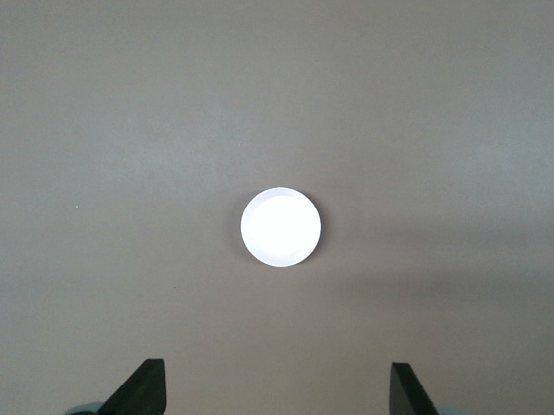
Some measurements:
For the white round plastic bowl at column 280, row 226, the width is 12.2 centimeters.
